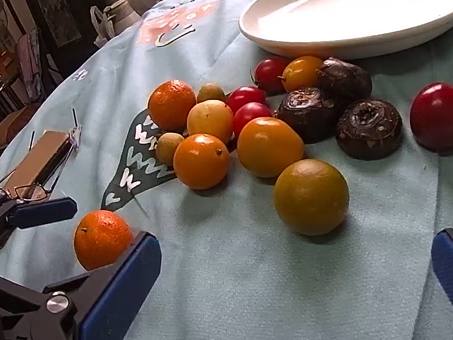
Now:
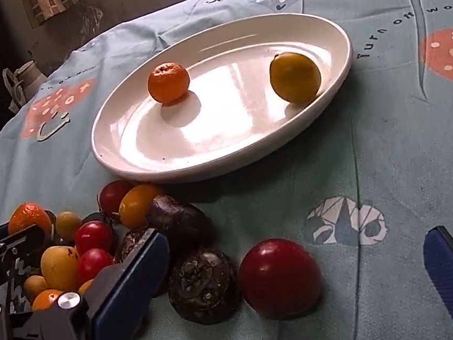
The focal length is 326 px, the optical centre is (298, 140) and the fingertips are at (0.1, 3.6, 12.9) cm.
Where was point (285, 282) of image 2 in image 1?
[452, 114]
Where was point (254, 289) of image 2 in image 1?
[424, 120]
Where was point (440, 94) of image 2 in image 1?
out of view
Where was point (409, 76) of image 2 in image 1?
out of view
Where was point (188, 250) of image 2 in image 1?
[356, 100]
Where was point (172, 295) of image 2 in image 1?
[345, 131]
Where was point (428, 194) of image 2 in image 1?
out of view
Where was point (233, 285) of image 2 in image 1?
[399, 125]
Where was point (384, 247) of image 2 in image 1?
out of view
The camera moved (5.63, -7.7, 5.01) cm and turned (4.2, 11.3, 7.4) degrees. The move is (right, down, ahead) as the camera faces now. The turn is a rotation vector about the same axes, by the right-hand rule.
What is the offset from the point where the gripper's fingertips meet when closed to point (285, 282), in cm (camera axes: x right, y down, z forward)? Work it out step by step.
In image 1: (452, 114)
Lens distortion: too large to triangulate
Depth by eye ~ 13.2 cm
Right of the camera ~ -0.6 cm
Down from the camera ~ 6.1 cm
From the fingertips = (right, down, depth) - fingertips = (-0.6, 6.1, 13.2) - (0.1, 3.6, 12.9) = (-0.7, 2.5, 0.3) cm
Between the fingers? no
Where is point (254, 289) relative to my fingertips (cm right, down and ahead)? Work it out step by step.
In image 1: (424, 120)
Lens distortion: too large to triangulate
Depth by eye ~ 13.5 cm
Right of the camera ~ -2.0 cm
Down from the camera ~ 6.7 cm
From the fingertips = (right, down, depth) - fingertips = (-2.0, 6.7, 13.5) - (0.1, 3.6, 12.9) = (-2.1, 3.1, 0.6) cm
Between the fingers? no
